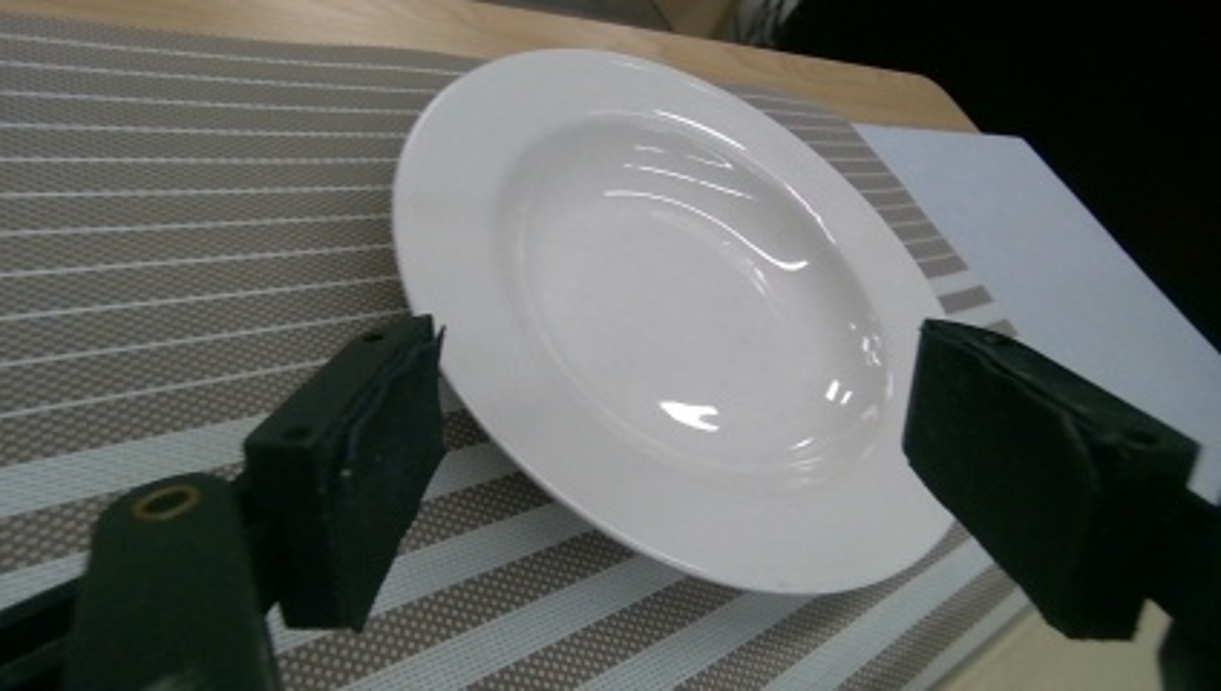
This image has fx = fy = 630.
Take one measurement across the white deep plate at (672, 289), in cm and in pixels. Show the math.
Real size ≈ 19.8 cm
Opposite edges: (438, 96), (925, 549)
Size in pixels = √((925 − 438)² + (549 − 96)²) = 665 px
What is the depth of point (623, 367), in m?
0.20
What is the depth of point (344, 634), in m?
0.14
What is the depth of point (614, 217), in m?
0.24
